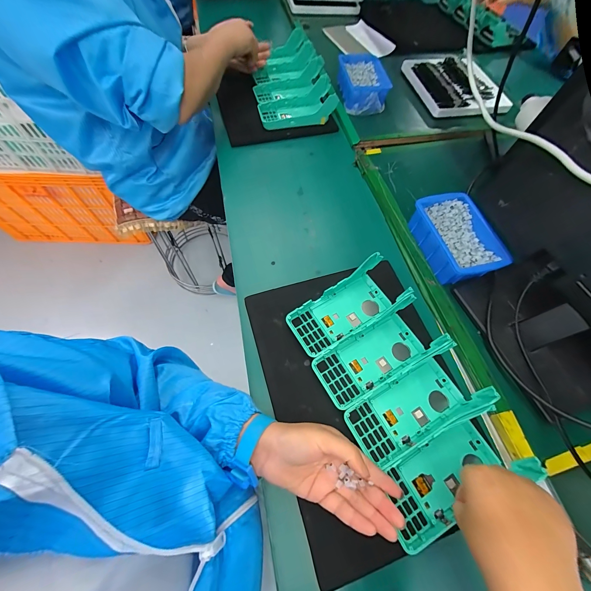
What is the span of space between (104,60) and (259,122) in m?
0.283

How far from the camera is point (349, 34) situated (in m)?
0.868

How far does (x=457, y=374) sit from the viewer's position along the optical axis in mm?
355

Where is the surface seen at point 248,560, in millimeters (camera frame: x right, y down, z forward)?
(-47, 265, 267)

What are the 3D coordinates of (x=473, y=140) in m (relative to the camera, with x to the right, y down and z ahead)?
(0.406, -0.353, 0.611)

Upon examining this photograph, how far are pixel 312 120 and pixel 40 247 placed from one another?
4.682 ft

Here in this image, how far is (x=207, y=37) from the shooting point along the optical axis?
2.014 feet

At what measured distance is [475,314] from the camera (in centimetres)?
40.7

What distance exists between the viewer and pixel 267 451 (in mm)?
281

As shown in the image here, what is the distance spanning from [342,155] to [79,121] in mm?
516

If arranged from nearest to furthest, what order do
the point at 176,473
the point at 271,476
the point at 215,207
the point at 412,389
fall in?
the point at 176,473 → the point at 271,476 → the point at 412,389 → the point at 215,207

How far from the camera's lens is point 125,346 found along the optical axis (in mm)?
376

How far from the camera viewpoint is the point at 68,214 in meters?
1.130

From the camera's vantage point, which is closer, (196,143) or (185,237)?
(196,143)

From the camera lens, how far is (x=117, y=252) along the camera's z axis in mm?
1309

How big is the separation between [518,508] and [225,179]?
1.955 ft

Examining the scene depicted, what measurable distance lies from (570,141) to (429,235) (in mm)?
180

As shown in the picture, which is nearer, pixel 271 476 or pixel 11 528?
pixel 11 528

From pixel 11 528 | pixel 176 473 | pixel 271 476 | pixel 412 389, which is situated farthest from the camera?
pixel 412 389

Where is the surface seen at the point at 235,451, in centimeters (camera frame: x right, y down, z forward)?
(-6.6, 17.0, 29.2)

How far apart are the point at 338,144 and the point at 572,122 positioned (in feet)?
1.271

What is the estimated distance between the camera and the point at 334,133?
61.0 centimetres

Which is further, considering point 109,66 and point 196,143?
point 196,143
